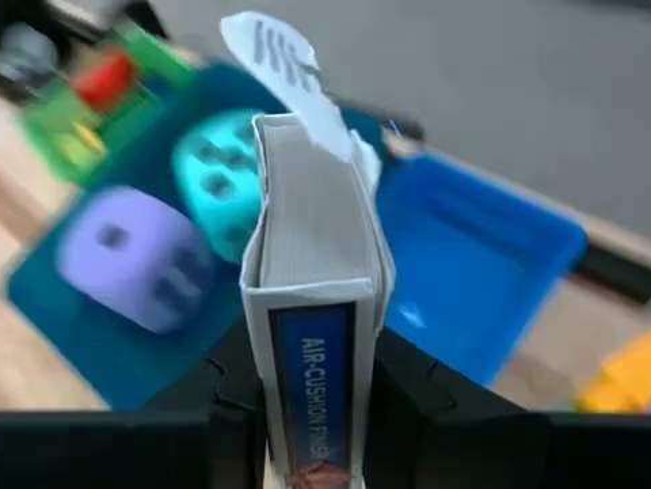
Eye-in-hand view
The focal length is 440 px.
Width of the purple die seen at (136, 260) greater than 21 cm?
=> No.
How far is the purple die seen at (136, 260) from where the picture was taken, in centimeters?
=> 28.6 cm or so.
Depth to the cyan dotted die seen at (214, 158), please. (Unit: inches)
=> Around 12.3 in.
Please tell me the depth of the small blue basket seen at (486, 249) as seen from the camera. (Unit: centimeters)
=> Approximately 31.3 cm.
